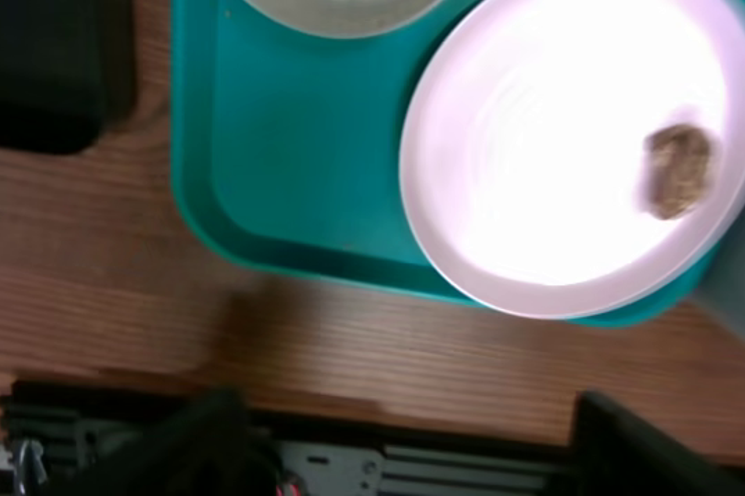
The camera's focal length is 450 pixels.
Is the teal tray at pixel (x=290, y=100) leftward or rightward of the gripper? Format: JSON
=> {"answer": "left"}
In the image from the wrist camera, what shift lines the gripper up on the small brown food scrap? I need it in centimetres. Format: JSON Positive means right and down.
=> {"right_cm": 14.4, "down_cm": -1.7}
Point the gripper at the teal tray: going by the camera picture, up or down? Format: JSON
=> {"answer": "up"}
